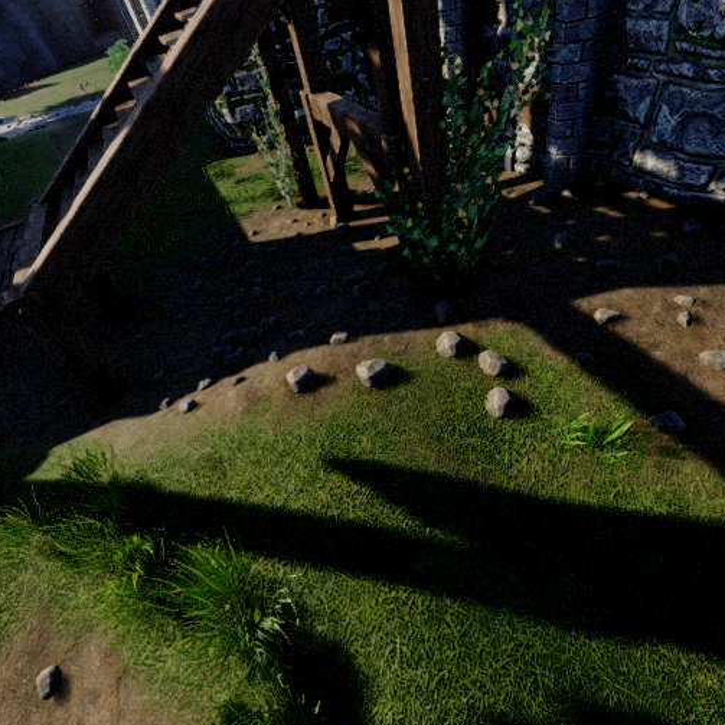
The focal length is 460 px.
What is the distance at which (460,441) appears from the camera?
4.35 m

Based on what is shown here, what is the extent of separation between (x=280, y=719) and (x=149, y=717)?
3.49ft

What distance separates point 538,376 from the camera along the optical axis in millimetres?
4805

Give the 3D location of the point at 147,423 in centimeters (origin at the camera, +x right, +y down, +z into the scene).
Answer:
(-242, 69, 507)

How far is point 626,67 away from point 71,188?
8.22 metres

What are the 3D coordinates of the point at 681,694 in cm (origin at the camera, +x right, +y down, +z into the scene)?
(213, 223, 319)

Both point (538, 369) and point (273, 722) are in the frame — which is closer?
point (273, 722)

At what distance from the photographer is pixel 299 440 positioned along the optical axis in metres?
4.34

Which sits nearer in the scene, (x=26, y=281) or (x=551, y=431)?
(x=551, y=431)

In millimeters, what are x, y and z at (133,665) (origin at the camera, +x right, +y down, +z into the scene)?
(-1794, 2368, 3500)

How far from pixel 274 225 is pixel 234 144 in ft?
19.3

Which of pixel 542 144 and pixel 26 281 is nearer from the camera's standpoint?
pixel 26 281

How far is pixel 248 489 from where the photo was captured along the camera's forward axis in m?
4.07

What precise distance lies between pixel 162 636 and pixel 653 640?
3.65 meters

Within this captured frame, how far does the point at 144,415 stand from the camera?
5.31 meters

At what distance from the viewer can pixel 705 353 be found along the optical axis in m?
4.55

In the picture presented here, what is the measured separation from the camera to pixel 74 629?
146 inches

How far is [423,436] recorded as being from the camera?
4364 mm

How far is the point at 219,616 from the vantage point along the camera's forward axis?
3.39 m

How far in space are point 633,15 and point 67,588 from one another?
29.3ft

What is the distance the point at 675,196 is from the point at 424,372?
15.2ft

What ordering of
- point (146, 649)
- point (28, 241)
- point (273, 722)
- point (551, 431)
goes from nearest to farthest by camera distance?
point (273, 722) < point (146, 649) < point (551, 431) < point (28, 241)

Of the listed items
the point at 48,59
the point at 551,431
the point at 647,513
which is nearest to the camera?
the point at 647,513
